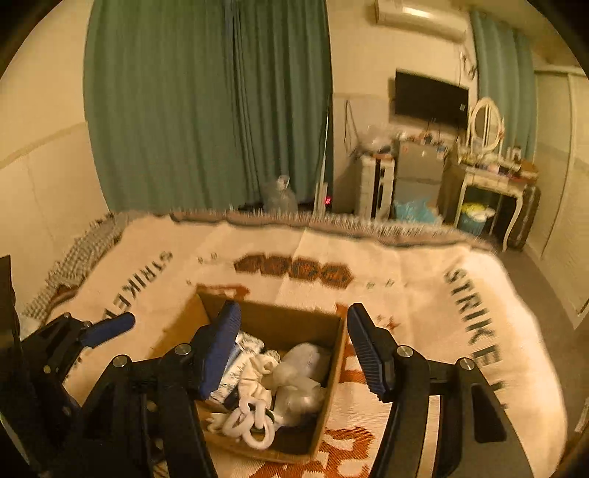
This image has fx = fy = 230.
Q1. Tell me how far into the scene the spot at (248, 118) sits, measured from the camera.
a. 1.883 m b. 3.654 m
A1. a

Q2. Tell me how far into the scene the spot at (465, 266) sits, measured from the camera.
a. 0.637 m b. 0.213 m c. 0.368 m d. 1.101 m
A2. c

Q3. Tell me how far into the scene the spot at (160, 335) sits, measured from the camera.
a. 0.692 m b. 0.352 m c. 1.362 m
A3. b

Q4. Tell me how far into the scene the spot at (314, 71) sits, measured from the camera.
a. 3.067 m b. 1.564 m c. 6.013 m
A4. b

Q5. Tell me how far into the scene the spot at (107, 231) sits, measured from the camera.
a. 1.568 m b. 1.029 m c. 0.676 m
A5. c

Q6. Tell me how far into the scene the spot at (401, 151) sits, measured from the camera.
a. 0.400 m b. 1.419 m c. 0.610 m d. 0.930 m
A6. b

